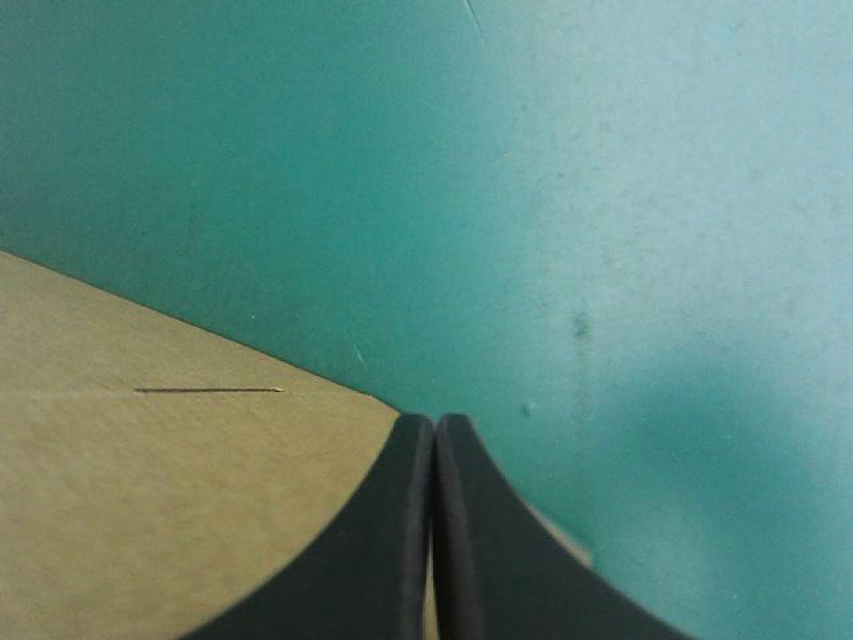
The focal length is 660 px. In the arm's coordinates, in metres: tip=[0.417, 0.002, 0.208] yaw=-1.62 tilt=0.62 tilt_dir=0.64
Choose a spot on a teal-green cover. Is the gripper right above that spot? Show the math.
Teal-green cover: at (555, 220)
Spot straight below the gripper: (574, 413)
Error right in the image: about -0.007 m
Error up in the image: about 0.072 m
Image right, in the arm's axes = (cos(yaw), sin(yaw)) = (cos(-1.62), sin(-1.62)) = (-0.049, -0.999)
Image up, in the arm's axes = (-sin(yaw), cos(yaw)) = (0.999, -0.049)
Move = error right * image right + error up * image up = -0.007 * (-0.049, -0.999) + 0.072 * (0.999, -0.049) = (0.072, 0.003) m
New position = tip + move = (0.417, 0.002) + (0.072, 0.003) = (0.489, 0.005) m
Length of the move = sqrt(0.072^2 + 0.003^2) = 0.072 m
Lined up (within 0.02 m)? 0.072 >= 0.02, so no
